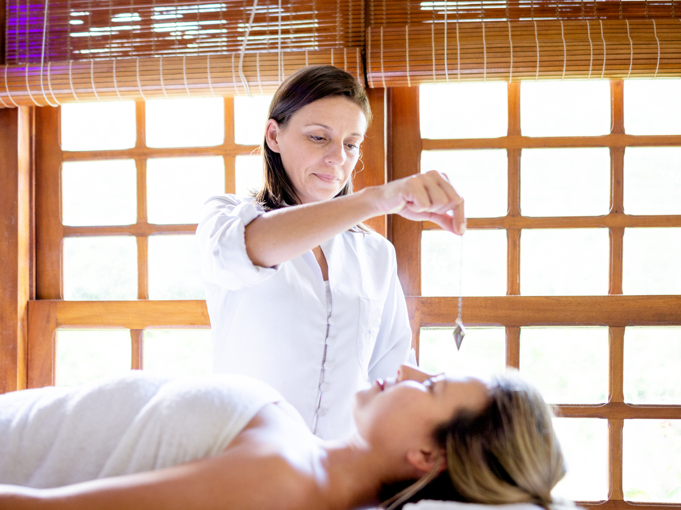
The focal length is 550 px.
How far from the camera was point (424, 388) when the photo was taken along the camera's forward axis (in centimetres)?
106

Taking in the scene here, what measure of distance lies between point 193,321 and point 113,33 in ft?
3.37

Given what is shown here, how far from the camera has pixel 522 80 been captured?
1712 millimetres

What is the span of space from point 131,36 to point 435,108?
1.07m

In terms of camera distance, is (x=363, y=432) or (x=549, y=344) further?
(x=549, y=344)

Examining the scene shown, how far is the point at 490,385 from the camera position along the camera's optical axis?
105cm

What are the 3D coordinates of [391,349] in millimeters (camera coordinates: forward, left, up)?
(1470, -136, -252)

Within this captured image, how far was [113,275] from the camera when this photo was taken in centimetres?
200

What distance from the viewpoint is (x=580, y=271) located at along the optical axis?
73.6 inches

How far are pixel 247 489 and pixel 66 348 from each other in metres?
1.43

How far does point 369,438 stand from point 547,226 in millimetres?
1131

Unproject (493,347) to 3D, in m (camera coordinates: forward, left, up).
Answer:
(1.87, -0.52, -0.31)

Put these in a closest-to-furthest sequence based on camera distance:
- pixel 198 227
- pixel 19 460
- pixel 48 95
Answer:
pixel 19 460 < pixel 198 227 < pixel 48 95

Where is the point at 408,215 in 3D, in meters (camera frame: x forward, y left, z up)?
(1.13, -0.14, 0.08)

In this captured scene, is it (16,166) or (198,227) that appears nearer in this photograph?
(198,227)

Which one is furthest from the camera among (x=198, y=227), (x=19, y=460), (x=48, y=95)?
(x=48, y=95)

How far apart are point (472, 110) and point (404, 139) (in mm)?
251

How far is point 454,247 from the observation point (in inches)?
74.8

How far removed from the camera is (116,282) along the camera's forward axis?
6.55 feet

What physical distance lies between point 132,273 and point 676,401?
1.91 metres

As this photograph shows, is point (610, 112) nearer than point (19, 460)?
No

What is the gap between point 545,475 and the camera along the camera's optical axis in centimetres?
96

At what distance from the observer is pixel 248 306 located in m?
1.29
